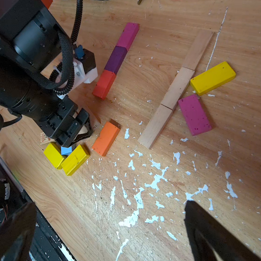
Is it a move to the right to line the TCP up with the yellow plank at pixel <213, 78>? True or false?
true
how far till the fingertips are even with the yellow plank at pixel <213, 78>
203 millimeters
